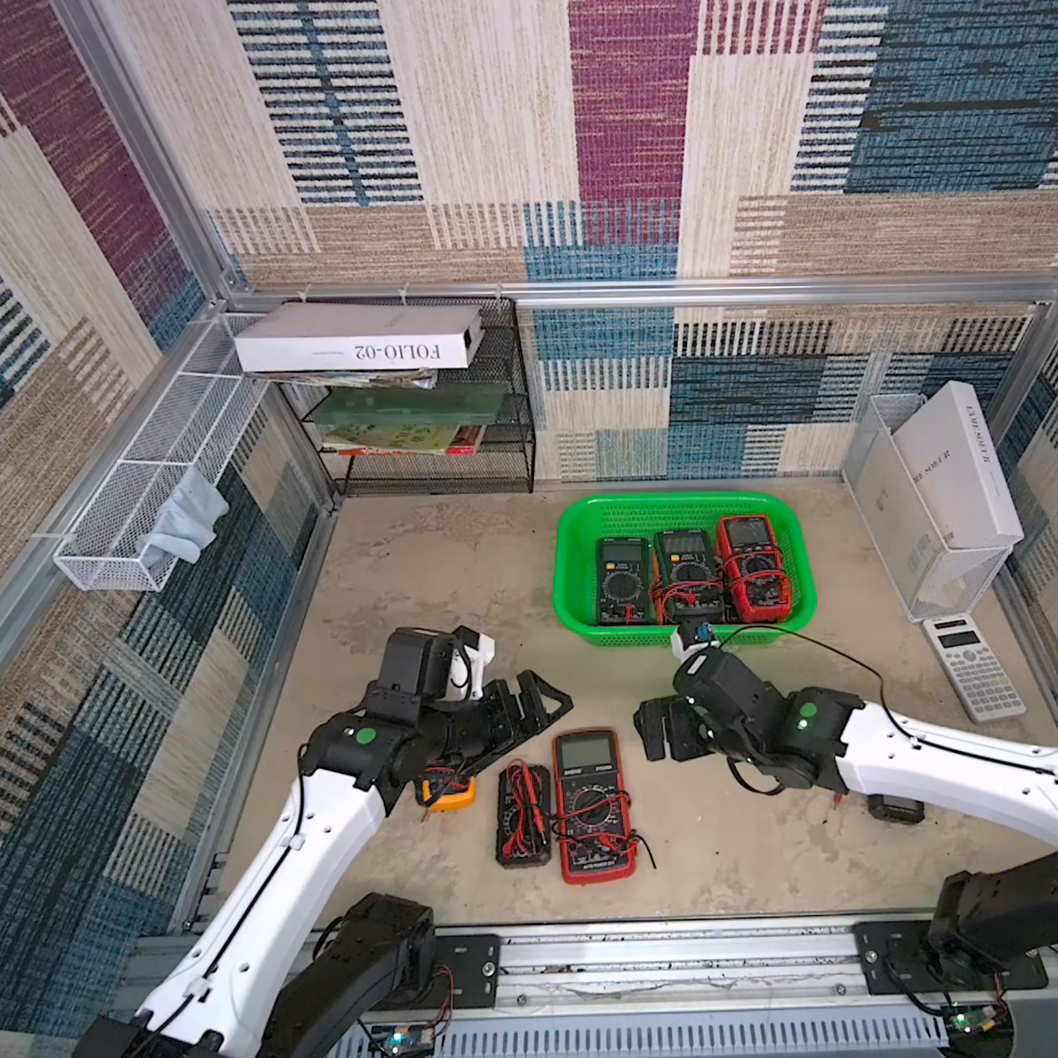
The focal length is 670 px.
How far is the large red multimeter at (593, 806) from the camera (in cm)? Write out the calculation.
Physical span ≈ 18.6 cm
Opposite edges: (584, 730), (602, 883)
Span in pixels = √((602 − 584)² + (883 − 730)²) = 154 px
Depth = focal length × physical span / span in pixels = 670 × 18.6 / 154 = 80.9 cm
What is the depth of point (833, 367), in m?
1.099
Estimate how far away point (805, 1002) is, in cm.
73.7
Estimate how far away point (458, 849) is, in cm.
83.8
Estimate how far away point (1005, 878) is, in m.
0.608
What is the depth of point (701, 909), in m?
0.792
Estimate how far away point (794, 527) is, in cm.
103.9
